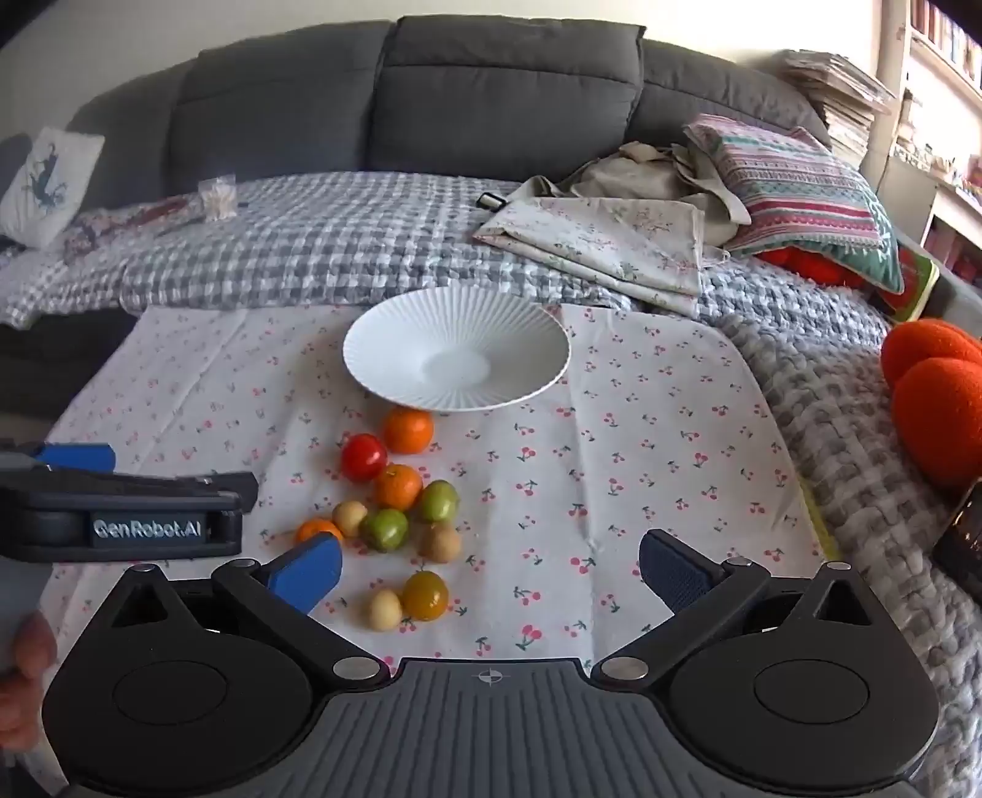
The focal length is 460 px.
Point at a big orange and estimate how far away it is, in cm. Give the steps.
Position in the image: (400, 483)
Edge pixels: (375, 480), (419, 492)
Apparent size = sqrt((419 - 375)^2 + (492 - 480)^2) = 46 px
True size ≈ 3.3 cm
Depth = focal length * true size / apparent size = 460 * 3.3 / 46 = 33.0 cm
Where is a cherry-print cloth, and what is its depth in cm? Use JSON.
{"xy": [656, 428], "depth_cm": 40.6}
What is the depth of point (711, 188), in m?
0.594
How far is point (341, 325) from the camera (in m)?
0.505
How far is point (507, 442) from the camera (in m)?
0.387
